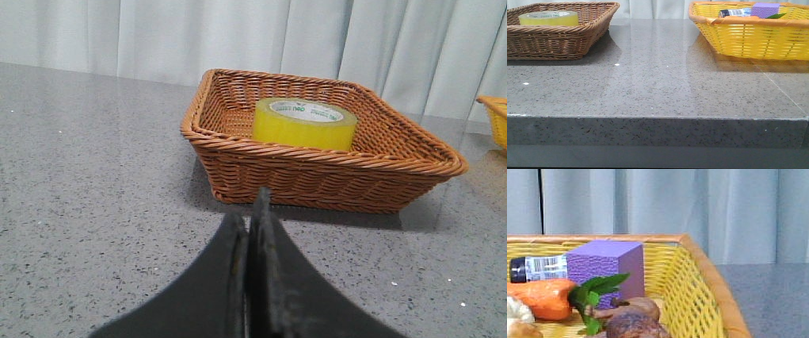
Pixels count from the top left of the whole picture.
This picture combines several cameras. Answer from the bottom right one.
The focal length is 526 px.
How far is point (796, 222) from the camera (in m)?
0.747
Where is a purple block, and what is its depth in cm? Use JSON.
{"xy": [607, 269], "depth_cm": 50.9}
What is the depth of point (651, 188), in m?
0.721
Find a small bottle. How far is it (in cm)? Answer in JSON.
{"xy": [537, 268], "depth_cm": 56.5}
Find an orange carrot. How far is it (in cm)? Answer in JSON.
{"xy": [539, 295], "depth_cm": 50.2}
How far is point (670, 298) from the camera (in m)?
0.538
